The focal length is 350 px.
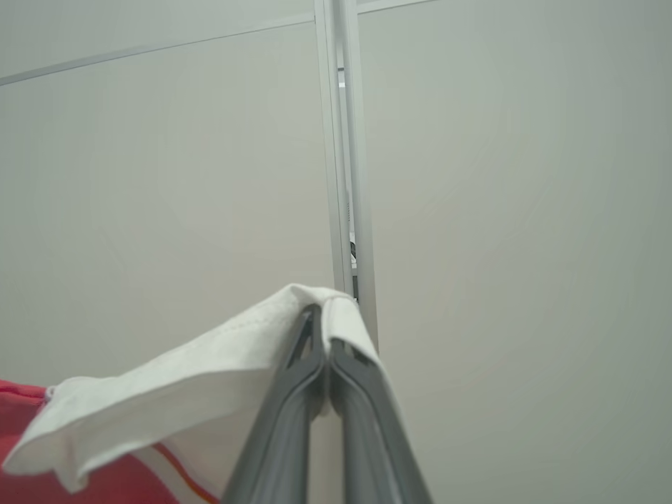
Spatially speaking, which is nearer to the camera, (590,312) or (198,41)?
(590,312)

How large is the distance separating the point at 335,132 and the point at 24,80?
0.753 m

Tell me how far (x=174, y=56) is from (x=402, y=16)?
47.1cm

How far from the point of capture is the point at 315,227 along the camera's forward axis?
69.5 centimetres

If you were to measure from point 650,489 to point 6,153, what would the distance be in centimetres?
148.6

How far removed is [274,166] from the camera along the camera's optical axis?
2.343 ft

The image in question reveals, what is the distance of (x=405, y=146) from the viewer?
0.686 meters

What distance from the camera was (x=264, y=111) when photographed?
0.725 m

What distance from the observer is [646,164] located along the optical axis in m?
0.616

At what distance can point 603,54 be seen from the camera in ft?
2.102

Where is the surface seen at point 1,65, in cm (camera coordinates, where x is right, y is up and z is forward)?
(-80.0, 44.9, 81.8)

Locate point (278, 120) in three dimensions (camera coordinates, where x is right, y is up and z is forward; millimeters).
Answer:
(-115, 259, 720)

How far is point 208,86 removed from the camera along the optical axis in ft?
2.441

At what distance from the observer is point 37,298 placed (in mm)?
767

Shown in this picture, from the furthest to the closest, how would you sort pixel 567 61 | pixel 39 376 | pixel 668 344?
pixel 39 376, pixel 567 61, pixel 668 344

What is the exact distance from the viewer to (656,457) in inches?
22.44

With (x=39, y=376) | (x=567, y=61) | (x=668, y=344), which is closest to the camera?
(x=668, y=344)

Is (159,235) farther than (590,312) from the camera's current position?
Yes

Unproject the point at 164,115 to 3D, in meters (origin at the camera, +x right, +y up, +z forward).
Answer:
(-0.361, 0.287, 0.753)

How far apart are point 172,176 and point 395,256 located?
0.488 metres

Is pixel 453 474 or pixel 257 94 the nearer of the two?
pixel 453 474

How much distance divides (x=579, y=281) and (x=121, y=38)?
1.040m

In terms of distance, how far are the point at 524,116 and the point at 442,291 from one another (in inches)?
13.51
